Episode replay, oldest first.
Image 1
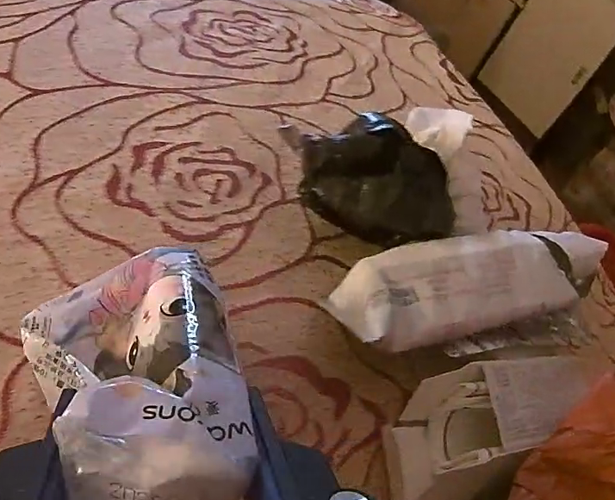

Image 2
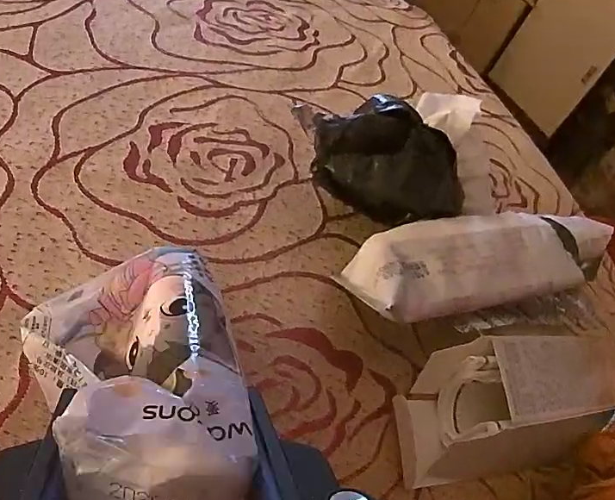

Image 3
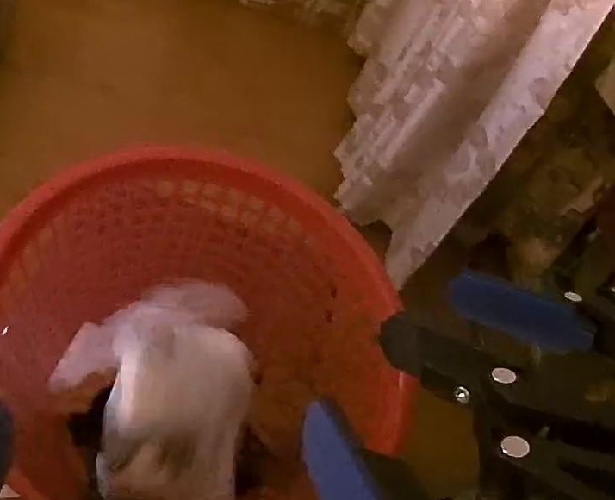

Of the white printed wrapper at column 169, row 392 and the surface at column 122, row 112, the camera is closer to the white printed wrapper at column 169, row 392.
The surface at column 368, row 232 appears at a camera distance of 1.030m.
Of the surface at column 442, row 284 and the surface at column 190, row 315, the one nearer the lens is the surface at column 190, row 315.
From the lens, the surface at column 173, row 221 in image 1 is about 0.181m away.
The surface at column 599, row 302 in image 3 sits 0.177m from the camera.
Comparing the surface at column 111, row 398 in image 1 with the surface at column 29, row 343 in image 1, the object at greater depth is the surface at column 29, row 343 in image 1.
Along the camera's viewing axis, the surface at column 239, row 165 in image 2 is 0.206m out.
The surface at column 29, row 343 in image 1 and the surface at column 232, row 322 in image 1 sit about 0.067m from each other.
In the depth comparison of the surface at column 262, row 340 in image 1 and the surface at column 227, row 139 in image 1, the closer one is the surface at column 262, row 340 in image 1.
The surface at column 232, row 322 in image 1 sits 0.169m from the camera.
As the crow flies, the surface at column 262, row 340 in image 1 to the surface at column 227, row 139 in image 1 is 0.091m.
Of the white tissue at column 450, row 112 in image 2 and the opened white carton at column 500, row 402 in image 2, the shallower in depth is the opened white carton.
